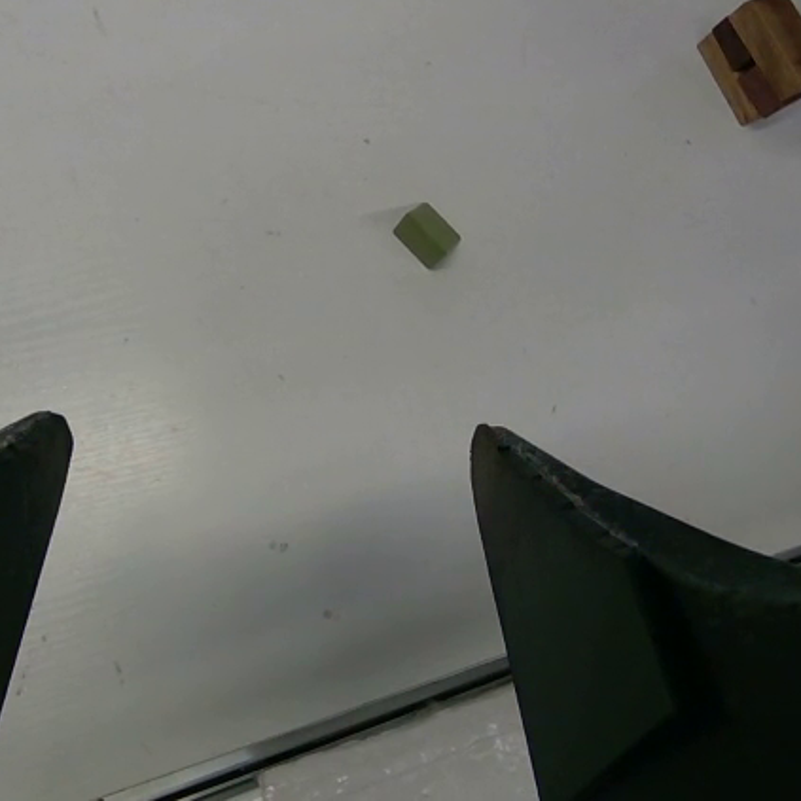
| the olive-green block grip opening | 1.3 inches |
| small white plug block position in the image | Can't see any small white plug block |
